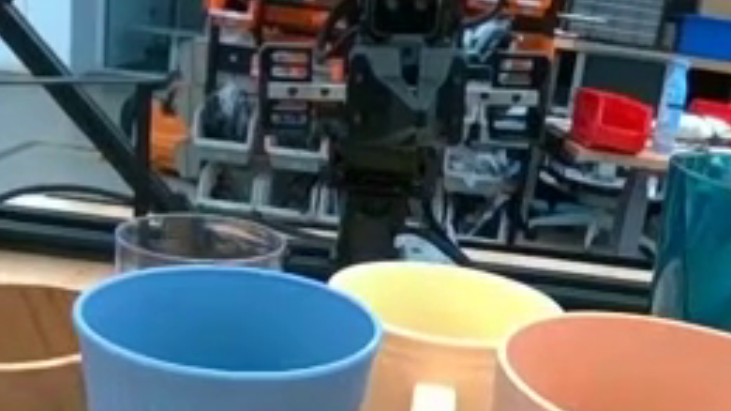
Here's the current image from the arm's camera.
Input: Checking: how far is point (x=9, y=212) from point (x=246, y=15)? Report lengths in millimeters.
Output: ~1611 millimeters.
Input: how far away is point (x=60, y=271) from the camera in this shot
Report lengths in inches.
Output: ~28.3 inches.
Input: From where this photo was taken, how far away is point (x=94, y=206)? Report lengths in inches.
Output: ~33.8 inches.
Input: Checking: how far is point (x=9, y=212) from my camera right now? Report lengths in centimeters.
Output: ~78.7 centimeters.
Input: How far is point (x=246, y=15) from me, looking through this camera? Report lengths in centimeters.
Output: ~232.9 centimeters.
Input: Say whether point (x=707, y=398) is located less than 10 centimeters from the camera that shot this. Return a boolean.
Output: False
